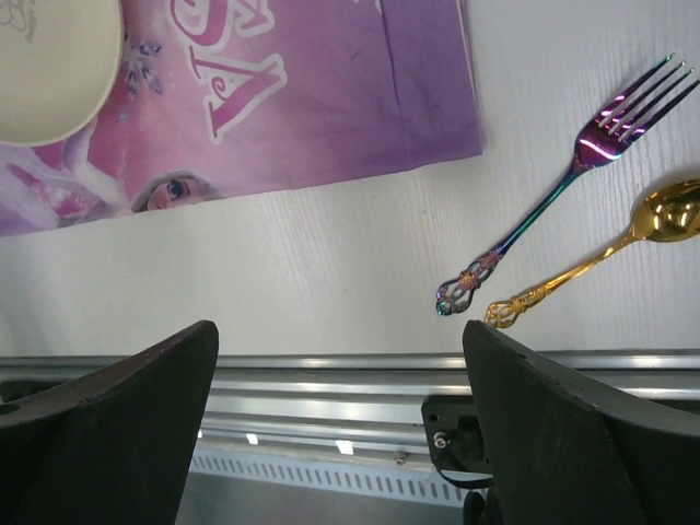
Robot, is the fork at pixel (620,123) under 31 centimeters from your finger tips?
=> yep
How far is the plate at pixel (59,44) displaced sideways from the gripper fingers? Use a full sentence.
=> The lateral move that lines the hand up with the plate at pixel (59,44) is 22.4 centimeters to the left.
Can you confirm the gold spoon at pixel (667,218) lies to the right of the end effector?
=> yep
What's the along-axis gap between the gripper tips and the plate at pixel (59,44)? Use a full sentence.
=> The forward distance from the fingertips along the tool axis to the plate at pixel (59,44) is 26.8 centimeters.
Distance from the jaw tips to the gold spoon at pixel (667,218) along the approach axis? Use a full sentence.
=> Along where the gripper points, the separation between its tips and the gold spoon at pixel (667,218) is 9.6 centimeters.
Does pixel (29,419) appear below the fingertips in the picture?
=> Yep.
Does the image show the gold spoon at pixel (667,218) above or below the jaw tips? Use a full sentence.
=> The gold spoon at pixel (667,218) appears above the jaw tips in the image.
